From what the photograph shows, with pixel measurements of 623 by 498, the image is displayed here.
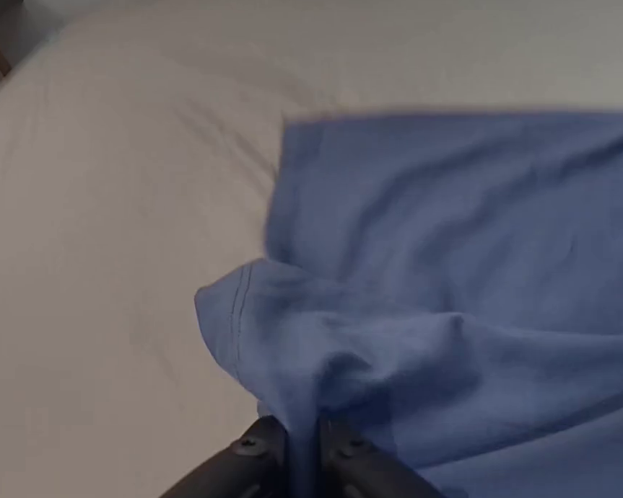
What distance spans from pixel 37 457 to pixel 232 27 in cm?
61.9

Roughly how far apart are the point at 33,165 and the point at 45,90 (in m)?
0.279

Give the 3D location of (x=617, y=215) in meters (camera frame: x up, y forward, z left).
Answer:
(0.023, 0.239, -0.217)

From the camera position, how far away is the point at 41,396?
0.247 metres

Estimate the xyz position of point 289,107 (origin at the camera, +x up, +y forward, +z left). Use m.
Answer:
(0.145, 0.405, 0.023)

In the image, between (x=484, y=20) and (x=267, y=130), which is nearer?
(x=267, y=130)

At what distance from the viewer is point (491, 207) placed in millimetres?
257

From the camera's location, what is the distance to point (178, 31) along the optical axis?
0.624 meters

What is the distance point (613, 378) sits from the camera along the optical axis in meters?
0.168

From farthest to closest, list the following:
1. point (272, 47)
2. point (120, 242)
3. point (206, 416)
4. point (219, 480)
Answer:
point (272, 47), point (120, 242), point (206, 416), point (219, 480)

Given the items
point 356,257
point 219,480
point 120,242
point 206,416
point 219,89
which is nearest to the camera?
point 219,480

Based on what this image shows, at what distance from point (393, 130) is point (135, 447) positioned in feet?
1.035

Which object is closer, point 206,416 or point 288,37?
point 206,416

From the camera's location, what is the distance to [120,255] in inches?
12.51

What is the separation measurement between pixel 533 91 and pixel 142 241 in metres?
0.403

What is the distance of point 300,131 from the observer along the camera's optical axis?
0.371 m

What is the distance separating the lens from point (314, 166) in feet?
1.100

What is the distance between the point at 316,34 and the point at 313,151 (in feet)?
0.859

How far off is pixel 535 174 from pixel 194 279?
0.263 metres

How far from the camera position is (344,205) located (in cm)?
29.3

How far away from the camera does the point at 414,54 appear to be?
17.19 inches

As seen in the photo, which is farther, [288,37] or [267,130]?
[288,37]

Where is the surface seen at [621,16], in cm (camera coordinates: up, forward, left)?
(36.8, 46.1, -49.7)
